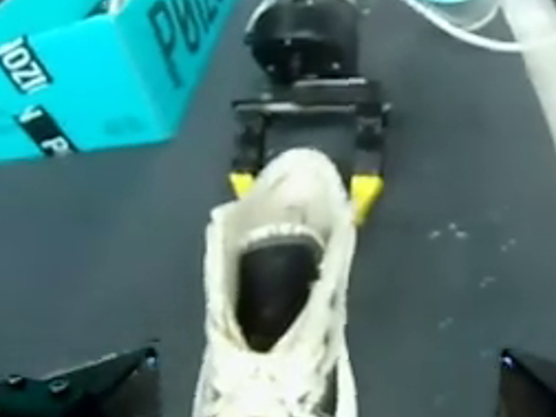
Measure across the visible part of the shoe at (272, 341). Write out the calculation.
Physical span ≈ 7.4 cm
Opposite edges: (208, 341), (345, 341)
Apparent span = 345 - 208 = 137 px
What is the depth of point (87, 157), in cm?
47.9
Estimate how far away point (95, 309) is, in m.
0.35
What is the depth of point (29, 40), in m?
0.37
